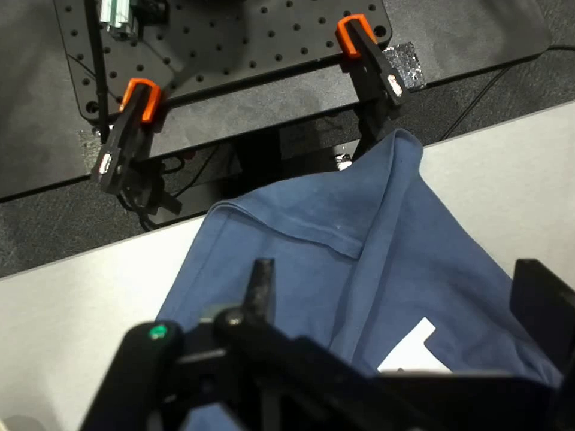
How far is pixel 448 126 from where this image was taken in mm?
1234

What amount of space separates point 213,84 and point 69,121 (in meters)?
0.141

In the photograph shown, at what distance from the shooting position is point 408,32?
1.430 ft

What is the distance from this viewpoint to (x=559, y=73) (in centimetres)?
126.6

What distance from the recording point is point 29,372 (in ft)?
1.310

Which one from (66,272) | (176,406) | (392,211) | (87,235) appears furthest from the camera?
(87,235)

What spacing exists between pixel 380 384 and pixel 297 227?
31.3 cm

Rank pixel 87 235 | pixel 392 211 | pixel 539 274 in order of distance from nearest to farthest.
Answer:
1. pixel 539 274
2. pixel 392 211
3. pixel 87 235

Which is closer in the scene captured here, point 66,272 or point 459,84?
point 66,272

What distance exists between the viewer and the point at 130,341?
0.348 feet

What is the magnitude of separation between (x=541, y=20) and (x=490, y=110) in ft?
2.873

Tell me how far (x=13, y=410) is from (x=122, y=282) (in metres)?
0.142

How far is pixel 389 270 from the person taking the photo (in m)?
0.402

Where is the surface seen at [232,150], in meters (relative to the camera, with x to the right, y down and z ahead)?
(-0.141, -0.168, 1.145)

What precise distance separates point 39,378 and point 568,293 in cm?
42.5

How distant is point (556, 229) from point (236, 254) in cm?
30.5

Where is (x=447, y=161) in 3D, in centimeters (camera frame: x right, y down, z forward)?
(15.6, -5.3, 42.1)

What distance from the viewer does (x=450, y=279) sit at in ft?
1.306

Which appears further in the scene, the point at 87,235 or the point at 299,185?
the point at 87,235

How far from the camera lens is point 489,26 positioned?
1.436 ft

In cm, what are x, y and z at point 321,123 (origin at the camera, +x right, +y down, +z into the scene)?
(9.4, -25.0, 119.1)

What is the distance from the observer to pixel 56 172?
417mm

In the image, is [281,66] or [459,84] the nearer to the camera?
[281,66]
